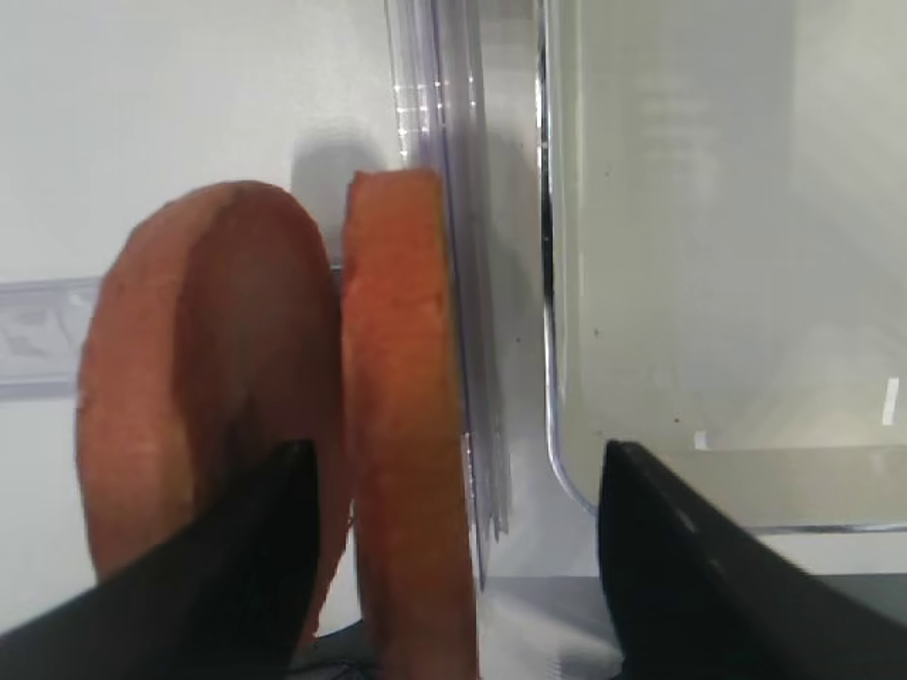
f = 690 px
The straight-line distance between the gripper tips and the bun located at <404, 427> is 3.1 centimeters.
